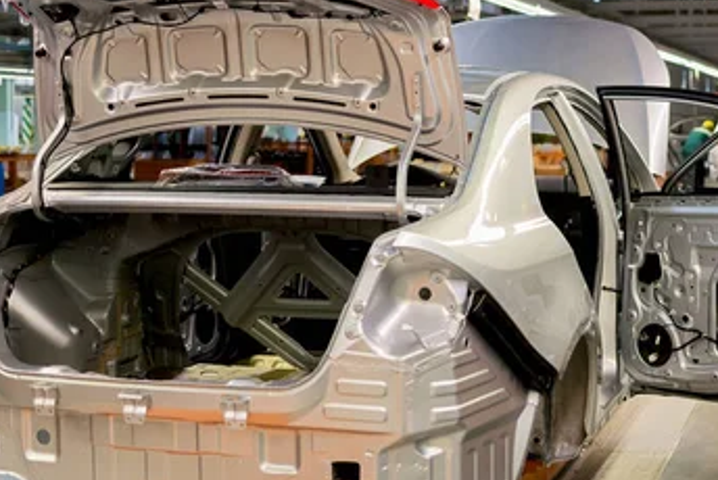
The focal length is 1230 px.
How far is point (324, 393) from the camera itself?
9.12 ft

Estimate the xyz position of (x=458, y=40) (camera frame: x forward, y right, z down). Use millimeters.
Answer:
(9003, 730, -1471)

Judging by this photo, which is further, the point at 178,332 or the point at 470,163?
the point at 178,332

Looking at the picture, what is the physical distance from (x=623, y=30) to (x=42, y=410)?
22.3ft

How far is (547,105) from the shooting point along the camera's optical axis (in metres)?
3.86

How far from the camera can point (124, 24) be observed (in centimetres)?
355

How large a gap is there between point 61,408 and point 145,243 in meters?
0.88

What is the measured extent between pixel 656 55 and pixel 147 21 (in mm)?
6524

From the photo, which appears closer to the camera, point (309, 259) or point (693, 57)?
point (309, 259)

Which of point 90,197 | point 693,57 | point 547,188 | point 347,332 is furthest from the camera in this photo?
point 693,57

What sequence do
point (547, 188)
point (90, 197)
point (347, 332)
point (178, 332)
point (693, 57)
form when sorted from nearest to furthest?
point (347, 332), point (90, 197), point (178, 332), point (547, 188), point (693, 57)

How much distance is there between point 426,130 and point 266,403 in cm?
89

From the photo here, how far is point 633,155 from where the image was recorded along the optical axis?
4860mm

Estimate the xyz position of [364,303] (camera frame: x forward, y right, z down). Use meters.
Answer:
(2.79, 0.01, 0.14)

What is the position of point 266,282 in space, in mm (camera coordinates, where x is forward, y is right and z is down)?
(4069, -301, 139)

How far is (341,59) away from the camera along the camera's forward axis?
339 cm

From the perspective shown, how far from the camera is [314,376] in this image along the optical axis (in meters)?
2.81

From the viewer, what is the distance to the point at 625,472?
16.1 ft

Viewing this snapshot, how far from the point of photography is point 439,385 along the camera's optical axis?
277 cm

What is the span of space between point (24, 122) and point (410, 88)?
2876 cm

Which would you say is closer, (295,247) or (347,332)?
(347,332)

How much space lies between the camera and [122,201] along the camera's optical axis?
133 inches

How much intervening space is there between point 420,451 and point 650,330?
1898mm
